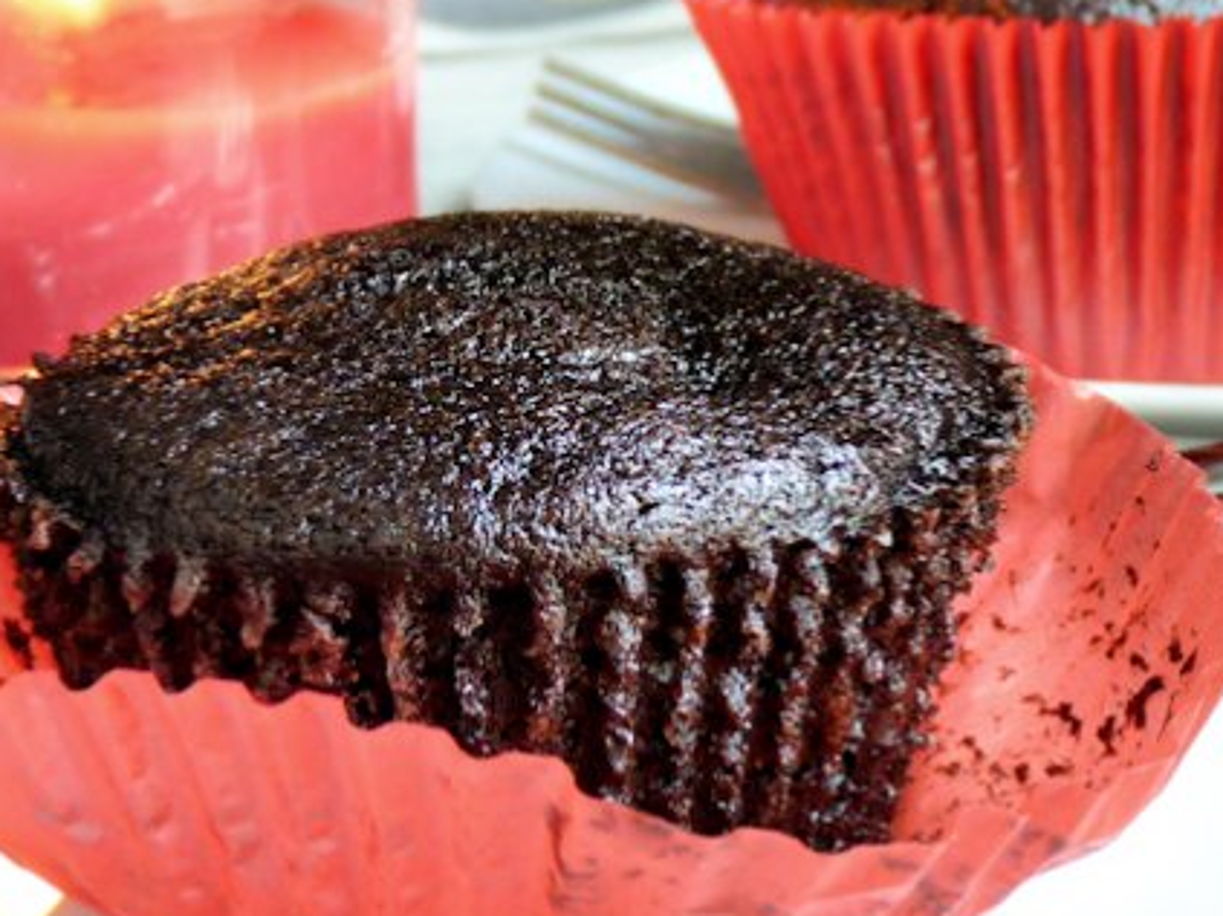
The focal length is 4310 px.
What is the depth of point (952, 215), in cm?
39.2
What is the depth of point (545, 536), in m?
0.279
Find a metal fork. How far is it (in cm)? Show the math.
Pixel: (643, 131)
Endpoints: (536, 85), (758, 180)
Apparent size = sqrt((758 - 536)^2 + (180 - 85)^2) = 241 px
Real size: about 2.4 cm
Depth = focal length * real size / apparent size = 4310 * 2.4 / 241 = 42.9 cm
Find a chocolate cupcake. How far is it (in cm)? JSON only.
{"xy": [536, 501], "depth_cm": 28.1}
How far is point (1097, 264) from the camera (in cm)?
39.1
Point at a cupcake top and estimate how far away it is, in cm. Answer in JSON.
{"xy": [507, 397], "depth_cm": 28.9}
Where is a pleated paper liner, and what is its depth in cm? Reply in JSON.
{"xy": [504, 833], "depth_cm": 26.2}
